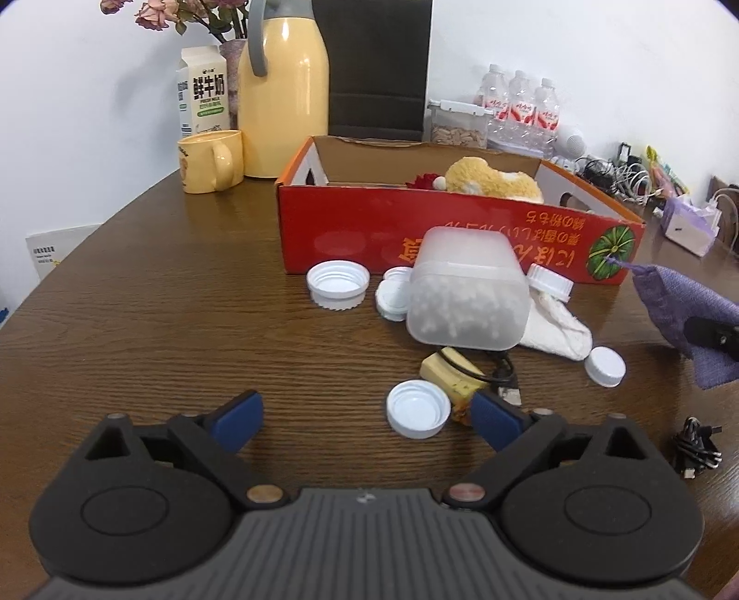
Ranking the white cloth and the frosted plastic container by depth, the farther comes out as the white cloth.
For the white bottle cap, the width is 1.2 inches.
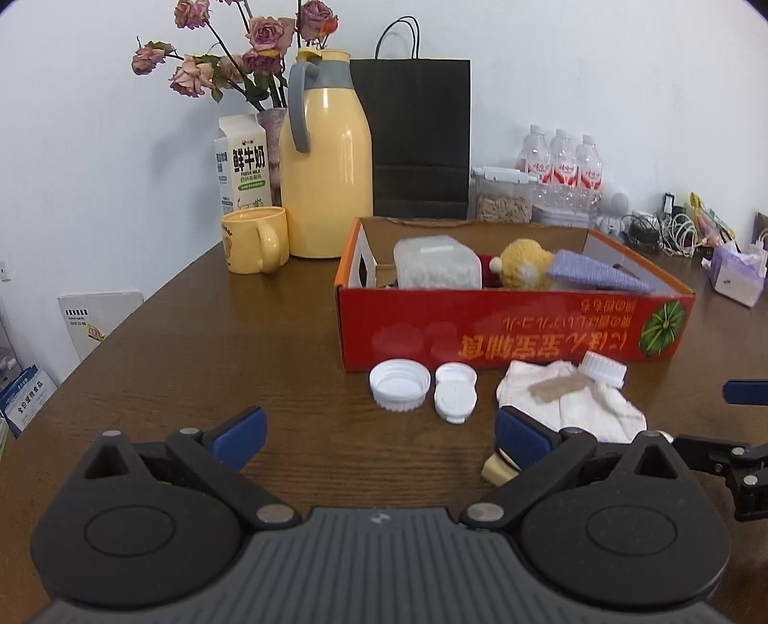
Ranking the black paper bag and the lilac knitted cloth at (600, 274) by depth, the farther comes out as the black paper bag.
